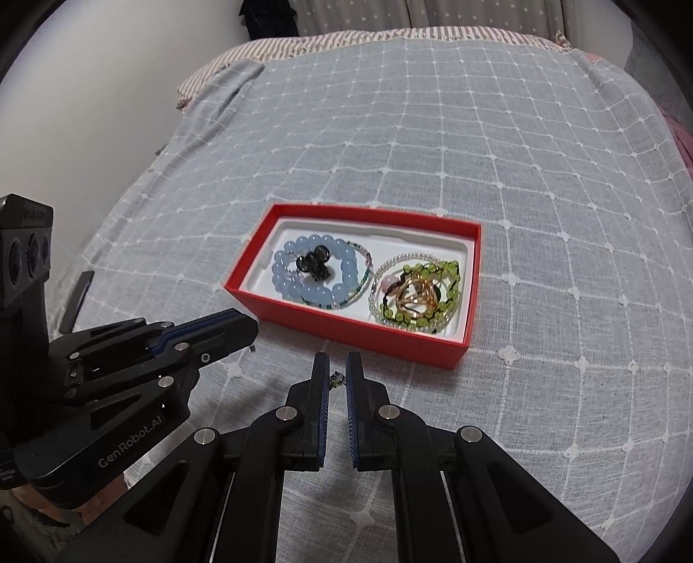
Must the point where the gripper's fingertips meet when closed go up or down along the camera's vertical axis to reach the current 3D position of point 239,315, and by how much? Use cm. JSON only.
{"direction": "up", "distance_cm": 2.3}

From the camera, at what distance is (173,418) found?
0.256 ft

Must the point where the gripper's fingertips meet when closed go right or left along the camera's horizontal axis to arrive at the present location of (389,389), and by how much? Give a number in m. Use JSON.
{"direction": "right", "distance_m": 0.035}

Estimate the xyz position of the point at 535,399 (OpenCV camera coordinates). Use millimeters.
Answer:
(144, 79, 146)

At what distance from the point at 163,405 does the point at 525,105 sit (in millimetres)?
681

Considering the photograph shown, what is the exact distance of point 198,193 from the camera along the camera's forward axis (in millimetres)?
420

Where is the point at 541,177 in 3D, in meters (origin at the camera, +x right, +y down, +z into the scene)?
(0.274, -0.156, 0.259)

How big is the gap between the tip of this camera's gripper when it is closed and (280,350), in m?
0.10

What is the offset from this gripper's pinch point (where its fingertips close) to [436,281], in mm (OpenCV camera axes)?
(65, -44, 45)

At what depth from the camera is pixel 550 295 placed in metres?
0.18

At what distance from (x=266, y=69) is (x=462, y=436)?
1029 mm

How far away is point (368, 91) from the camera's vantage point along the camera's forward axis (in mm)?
502

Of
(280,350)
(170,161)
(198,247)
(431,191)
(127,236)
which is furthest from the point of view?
(170,161)

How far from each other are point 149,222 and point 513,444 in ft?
2.11

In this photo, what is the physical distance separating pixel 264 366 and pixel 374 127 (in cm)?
40.7

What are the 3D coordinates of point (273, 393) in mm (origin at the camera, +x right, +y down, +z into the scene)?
(-52, 81, 197)

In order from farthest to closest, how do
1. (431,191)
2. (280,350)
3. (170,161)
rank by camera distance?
(170,161) → (431,191) → (280,350)

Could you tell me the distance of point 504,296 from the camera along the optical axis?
196 mm

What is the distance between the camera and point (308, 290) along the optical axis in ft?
0.65

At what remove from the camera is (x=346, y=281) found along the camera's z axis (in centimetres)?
19.3

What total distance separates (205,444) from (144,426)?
0.03m

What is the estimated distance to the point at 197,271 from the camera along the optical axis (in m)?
0.30

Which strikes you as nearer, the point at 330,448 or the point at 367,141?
the point at 330,448

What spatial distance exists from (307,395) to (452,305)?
0.12 m

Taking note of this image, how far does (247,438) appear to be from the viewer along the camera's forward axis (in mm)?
62

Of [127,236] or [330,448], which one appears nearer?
[330,448]

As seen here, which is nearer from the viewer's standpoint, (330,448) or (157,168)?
(330,448)
